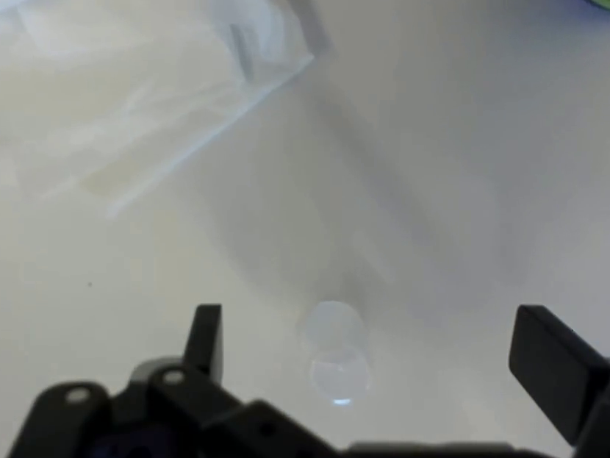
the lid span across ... 0.021 meters
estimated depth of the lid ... 0.199 meters
